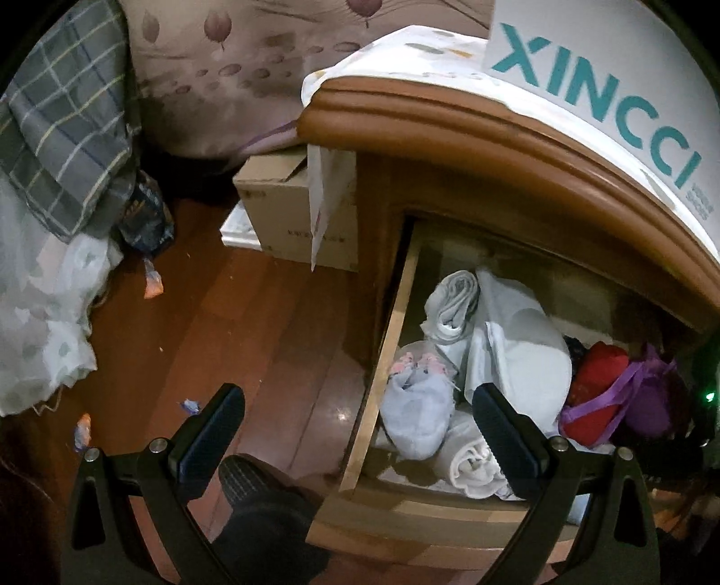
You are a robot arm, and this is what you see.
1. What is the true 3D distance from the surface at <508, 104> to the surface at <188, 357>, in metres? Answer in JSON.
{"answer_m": 0.667}
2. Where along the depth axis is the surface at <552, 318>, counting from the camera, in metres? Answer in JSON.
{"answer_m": 0.278}
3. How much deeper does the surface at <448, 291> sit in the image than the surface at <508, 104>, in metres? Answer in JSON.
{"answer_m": 0.146}
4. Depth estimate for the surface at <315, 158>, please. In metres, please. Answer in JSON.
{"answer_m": 0.168}
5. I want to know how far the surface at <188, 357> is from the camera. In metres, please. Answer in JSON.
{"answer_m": 0.533}
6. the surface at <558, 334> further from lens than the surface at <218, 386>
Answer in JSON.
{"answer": false}
